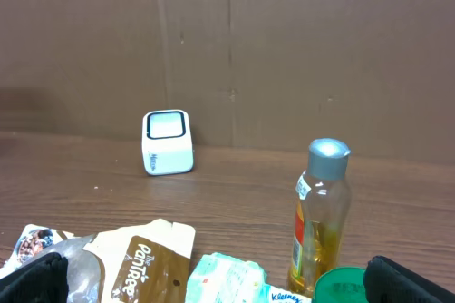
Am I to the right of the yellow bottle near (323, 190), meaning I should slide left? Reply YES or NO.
NO

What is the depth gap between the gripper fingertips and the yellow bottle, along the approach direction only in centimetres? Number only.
13.7

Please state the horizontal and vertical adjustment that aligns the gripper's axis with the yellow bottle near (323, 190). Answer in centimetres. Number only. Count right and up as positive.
(7.9, -4.9)

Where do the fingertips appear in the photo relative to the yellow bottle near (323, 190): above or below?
below

